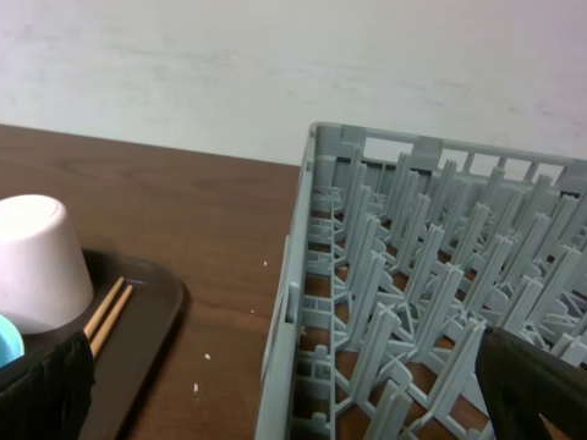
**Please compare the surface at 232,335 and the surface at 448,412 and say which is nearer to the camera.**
The surface at 448,412.

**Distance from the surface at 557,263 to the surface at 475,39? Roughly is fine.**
329 mm.

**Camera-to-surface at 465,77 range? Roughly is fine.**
539 mm.

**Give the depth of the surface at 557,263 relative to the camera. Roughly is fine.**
325 mm.

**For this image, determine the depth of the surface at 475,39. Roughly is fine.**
517 mm.

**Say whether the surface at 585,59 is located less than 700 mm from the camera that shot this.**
Yes.

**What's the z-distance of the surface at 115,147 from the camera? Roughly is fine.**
593 mm.

